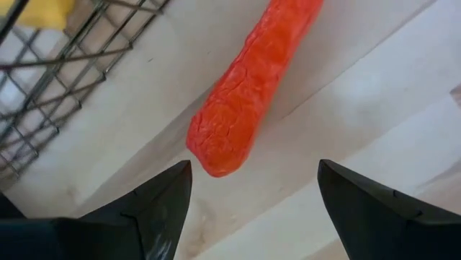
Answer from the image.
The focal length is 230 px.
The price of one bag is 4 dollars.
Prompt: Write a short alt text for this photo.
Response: A carrot-like orange-red object on a pale surface in front of two dark gripper fingers.

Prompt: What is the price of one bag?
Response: One bag costs 4 dollars.

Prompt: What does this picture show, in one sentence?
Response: It shows a gripper's view of a long, bright orange-red object resting on a light surface, with a dark wire grid at the upper left.

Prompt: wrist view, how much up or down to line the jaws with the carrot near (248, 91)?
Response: 3.4cm up

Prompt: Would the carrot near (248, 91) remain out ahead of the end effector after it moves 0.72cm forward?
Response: yes

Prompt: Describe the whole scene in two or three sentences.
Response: A glossy orange-red, elongated object with a blunt end lies on a pale surface, between and beyond two dark gripper fingers at the bottom of the view. At the upper left is part of a dark wire mesh with something yellow behind it. The picture is somewhat blurry.

